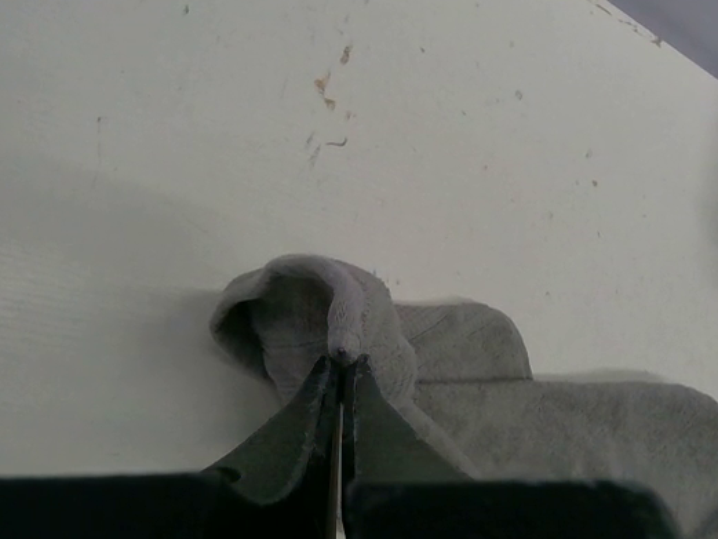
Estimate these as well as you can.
What's the distance to the grey towel near [590, 432] from the camera position? I need it in centimeters. No need to be exact. Answer in JSON.
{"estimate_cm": 39}
Is the gap between the camera and pixel [283, 134] smaller than 50 cm? Answer in JSON.
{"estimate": true}
Which of pixel [243, 407] and pixel [495, 10] is the camera farther from? Answer in JSON.
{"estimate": "pixel [495, 10]"}
What distance is there between the grey towel near [590, 432] and pixel [243, 407]? I need it in centimeters. No need to be exact. Answer in JSON.
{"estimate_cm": 26}
